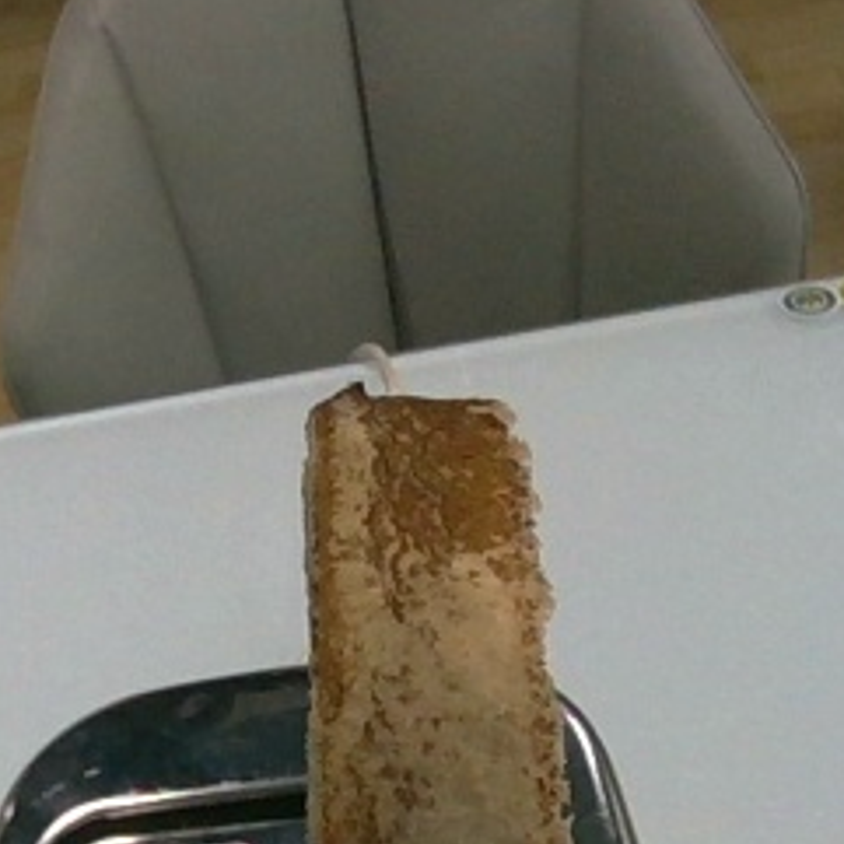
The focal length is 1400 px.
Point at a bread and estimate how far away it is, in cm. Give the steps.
Pixel: (436, 740)
Edges: (308, 727), (557, 724)
Size in pixels = sqrt((557 - 308)^2 + (727 - 724)^2) = 249 px
True size: about 1.6 cm
Distance from the camera = focal length * true size / size in pixels = 1400 * 1.6 / 249 = 9.0 cm
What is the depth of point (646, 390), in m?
0.686
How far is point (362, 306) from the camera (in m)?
0.931
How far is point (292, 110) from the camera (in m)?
0.871
